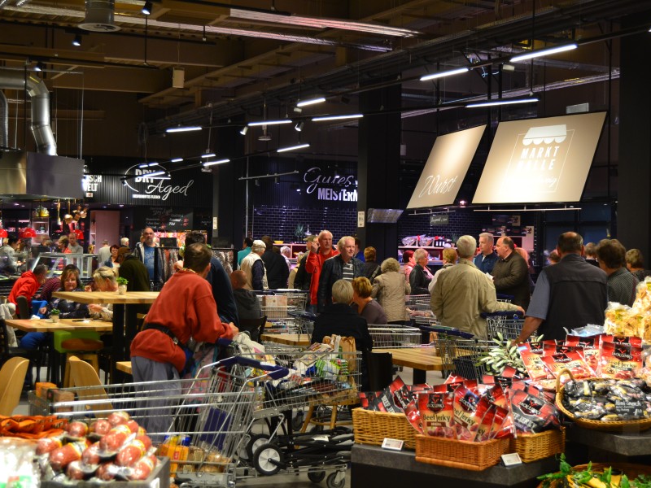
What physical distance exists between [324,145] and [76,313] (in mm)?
15784

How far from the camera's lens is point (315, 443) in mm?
6177

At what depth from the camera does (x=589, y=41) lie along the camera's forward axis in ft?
29.1

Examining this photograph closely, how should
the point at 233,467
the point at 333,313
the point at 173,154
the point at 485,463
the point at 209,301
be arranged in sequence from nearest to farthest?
the point at 485,463, the point at 233,467, the point at 209,301, the point at 333,313, the point at 173,154

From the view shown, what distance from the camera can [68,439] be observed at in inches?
110

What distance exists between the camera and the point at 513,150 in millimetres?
11649

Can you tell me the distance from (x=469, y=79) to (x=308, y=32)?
19.8ft

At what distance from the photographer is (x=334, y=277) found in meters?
10.0

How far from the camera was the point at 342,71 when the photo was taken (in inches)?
613

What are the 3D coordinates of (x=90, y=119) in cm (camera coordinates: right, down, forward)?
(-660, -351, 2461)

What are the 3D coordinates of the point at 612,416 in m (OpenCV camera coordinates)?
(1.15, 0.69, 3.48)

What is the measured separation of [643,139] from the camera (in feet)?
33.9

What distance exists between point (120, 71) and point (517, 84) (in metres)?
9.08

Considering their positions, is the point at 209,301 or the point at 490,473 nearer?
the point at 490,473

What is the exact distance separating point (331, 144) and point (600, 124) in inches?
598

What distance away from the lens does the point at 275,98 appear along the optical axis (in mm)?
18214

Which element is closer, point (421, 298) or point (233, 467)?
point (233, 467)

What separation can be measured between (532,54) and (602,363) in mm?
6013

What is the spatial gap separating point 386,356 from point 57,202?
65.2 feet

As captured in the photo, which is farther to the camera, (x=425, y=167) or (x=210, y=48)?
(x=210, y=48)

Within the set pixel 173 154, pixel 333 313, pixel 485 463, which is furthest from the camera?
pixel 173 154

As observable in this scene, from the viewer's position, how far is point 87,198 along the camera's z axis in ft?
81.2

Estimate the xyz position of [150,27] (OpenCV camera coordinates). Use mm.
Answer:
(-2932, -3643, 14684)
